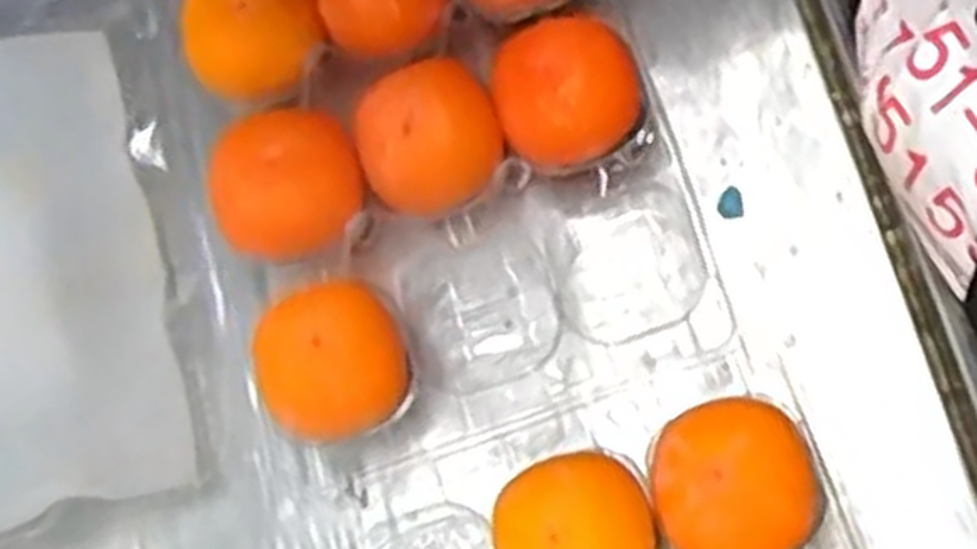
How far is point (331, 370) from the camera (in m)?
0.419
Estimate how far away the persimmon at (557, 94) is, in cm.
46.6
